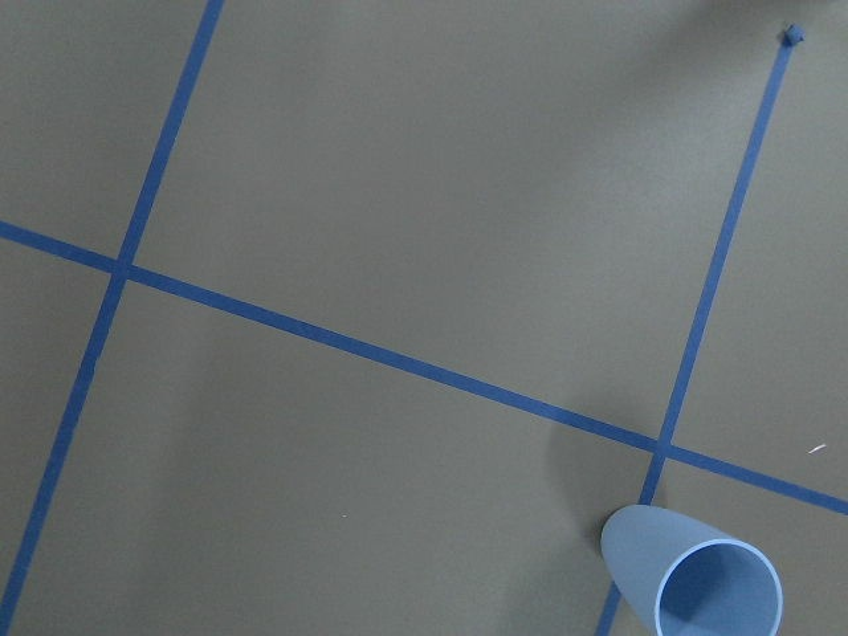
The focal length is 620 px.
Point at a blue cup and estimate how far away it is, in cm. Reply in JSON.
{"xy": [690, 579], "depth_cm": 41.9}
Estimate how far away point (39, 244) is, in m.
0.406
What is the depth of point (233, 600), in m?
0.423
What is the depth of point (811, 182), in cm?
46.6
